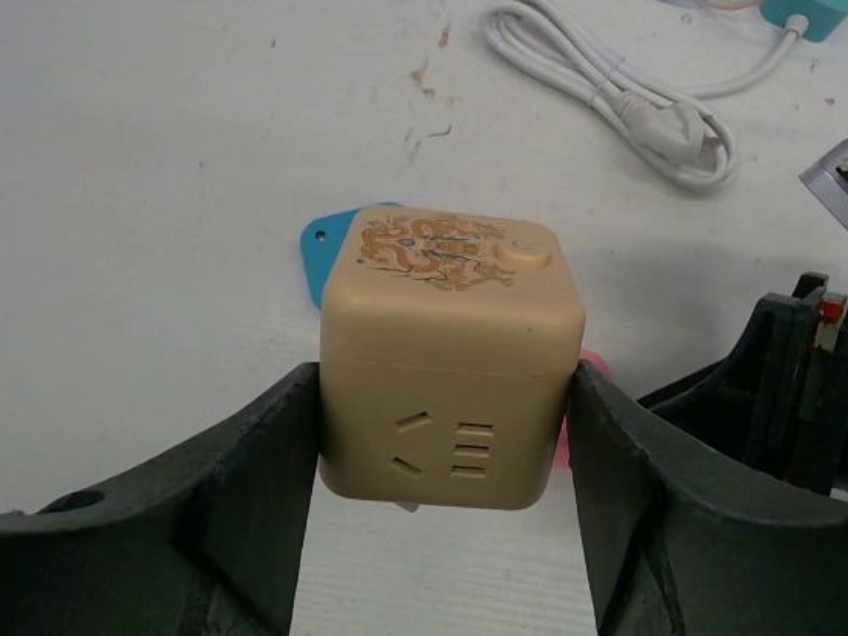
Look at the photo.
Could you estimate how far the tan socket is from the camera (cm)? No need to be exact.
12 centimetres.
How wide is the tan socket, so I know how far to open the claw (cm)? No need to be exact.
About 5 centimetres, judging by the image.
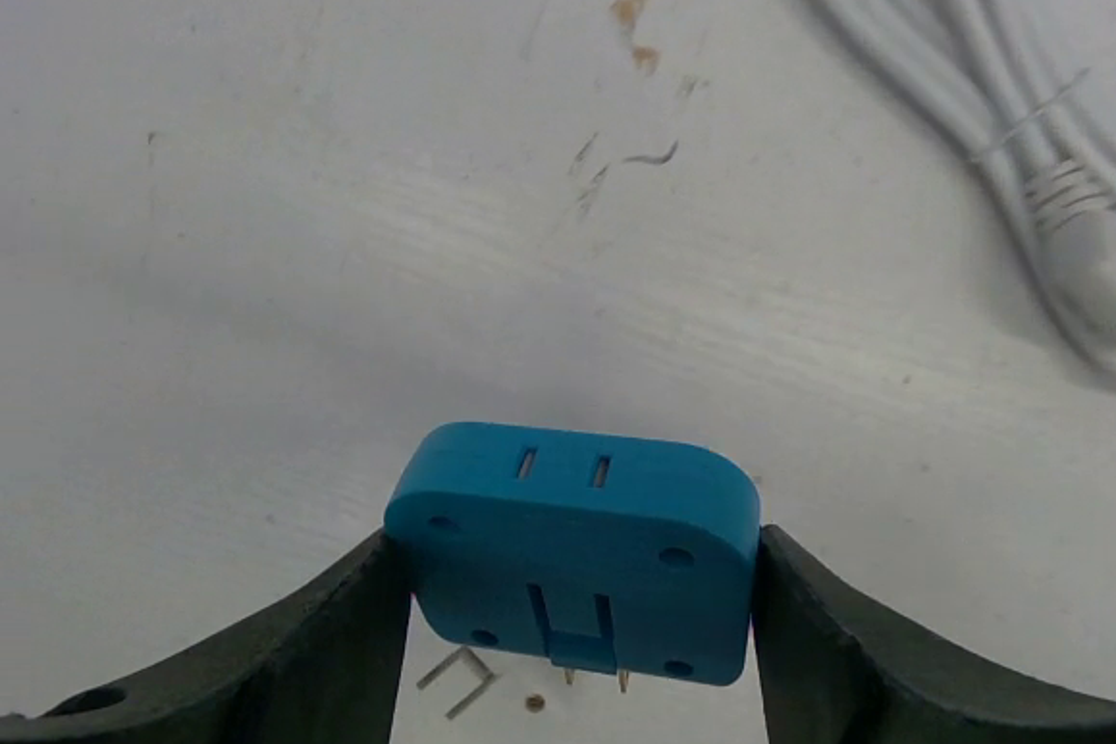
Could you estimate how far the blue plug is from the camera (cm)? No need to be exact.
12 centimetres.
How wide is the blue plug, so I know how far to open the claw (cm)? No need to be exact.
About 6 centimetres, judging by the image.
